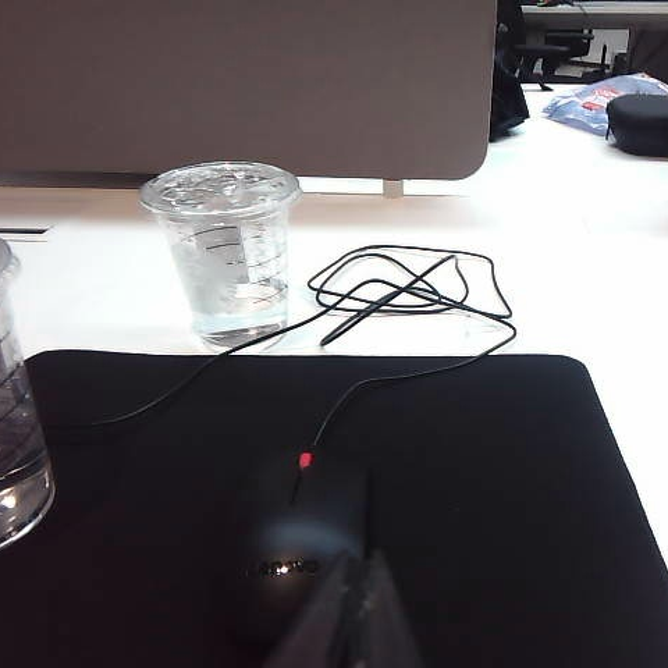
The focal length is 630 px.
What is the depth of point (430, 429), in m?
0.346
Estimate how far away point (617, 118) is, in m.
0.832
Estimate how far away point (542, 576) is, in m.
0.264
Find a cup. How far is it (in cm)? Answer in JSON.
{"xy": [221, 212], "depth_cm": 35.6}
